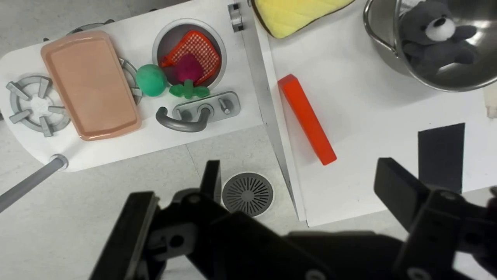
- the green ball @ (150, 77) aperture needed: 6 centimetres.
